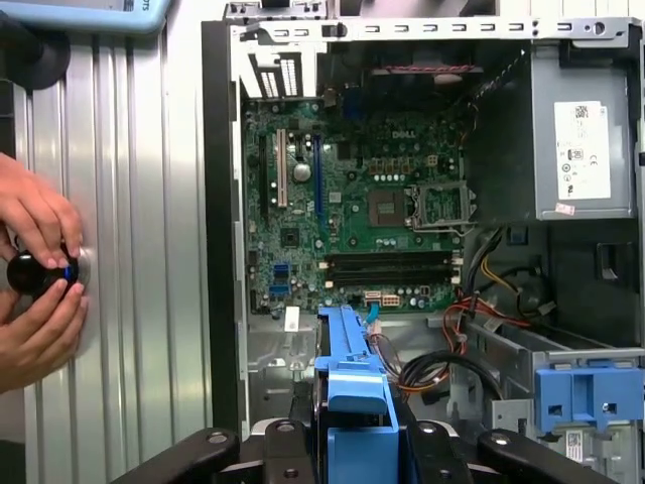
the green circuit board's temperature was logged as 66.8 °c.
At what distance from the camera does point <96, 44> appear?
Point <96, 44> sits about 18.2 in away.
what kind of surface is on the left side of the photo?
it's a ridged, silvery metal surface.
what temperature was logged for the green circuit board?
66.8 °c
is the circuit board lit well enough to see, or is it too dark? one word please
lit
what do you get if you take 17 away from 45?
you get 28
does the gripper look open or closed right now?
it looks closed
